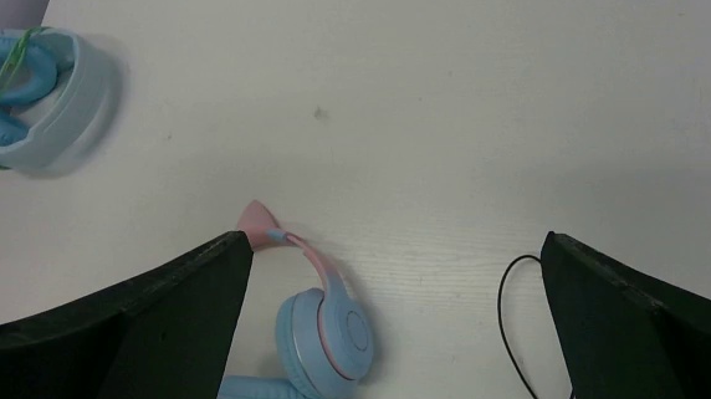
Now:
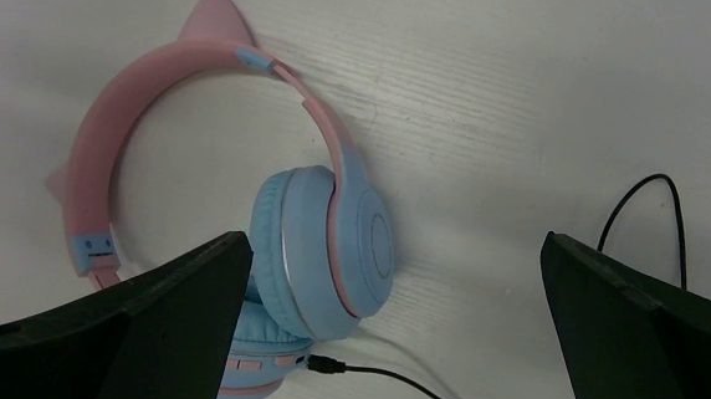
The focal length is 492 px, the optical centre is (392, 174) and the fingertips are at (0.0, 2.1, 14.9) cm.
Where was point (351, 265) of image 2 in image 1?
[335, 342]
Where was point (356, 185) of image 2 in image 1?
[336, 294]
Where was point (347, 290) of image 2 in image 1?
[335, 358]
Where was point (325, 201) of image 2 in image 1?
[316, 305]
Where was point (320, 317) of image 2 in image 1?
[320, 377]
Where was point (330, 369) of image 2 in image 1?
out of view
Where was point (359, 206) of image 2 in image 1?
[337, 305]
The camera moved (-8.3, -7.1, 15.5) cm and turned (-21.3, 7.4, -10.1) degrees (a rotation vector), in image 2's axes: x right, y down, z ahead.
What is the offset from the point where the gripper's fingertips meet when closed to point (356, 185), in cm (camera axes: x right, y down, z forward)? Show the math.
In image 1: (336, 294)
Lens distortion: small
With the camera's turn undone = (336, 294) rotated by (21.3, -7.4, 10.1) degrees = (267, 92)
Parallax in y = 92 - 185 = -93 px
Pixels from centre = 92 - 174 = -82 px
Depth = (focal length · move down - pixels from centre · move ahead) / parallax = (492 · (-7.1) - (-82) · 15.5) / (-93) = (-3493.2 - (-1271)) / (-93) = -2222.2 / (-93) = 23.9 cm
Right of the camera = (x - centre x) · depth / focal length = (356 - 392) · 23.9 / 492 = -1.7 cm
Down from the camera = (y - centre y) · depth / focal length = (185 - 174) · 23.9 / 492 = 0.5 cm
From the fingertips = (right, down, depth) - fingertips = (-1.7, 0.5, 23.9) - (0.0, 2.1, 14.9) = (-1.7, -1.6, 9.0) cm
Between the fingers? no
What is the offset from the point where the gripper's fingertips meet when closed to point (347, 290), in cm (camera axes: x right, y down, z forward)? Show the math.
In image 1: (335, 358)
Lens distortion: small
With the camera's turn undone = (335, 358) rotated by (21.3, -7.4, 10.1) degrees = (260, 152)
Parallax in y = 152 - 290 = -138 px
Pixels from centre = 152 - 174 = -22 px
Depth = (focal length · move down - pixels from centre · move ahead) / parallax = (492 · (-7.1) - (-22) · 15.5) / (-138) = (-3493.2 - (-341)) / (-138) = -3152.2 / (-138) = 22.8 cm
Right of the camera = (x - centre x) · depth / focal length = (347 - 392) · 22.8 / 492 = -2.1 cm
Down from the camera = (y - centre y) · depth / focal length = (290 - 174) · 22.8 / 492 = 5.4 cm
From the fingertips = (right, down, depth) - fingertips = (-2.1, 5.4, 22.8) - (0.0, 2.1, 14.9) = (-2.1, 3.3, 7.9) cm
Between the fingers? no
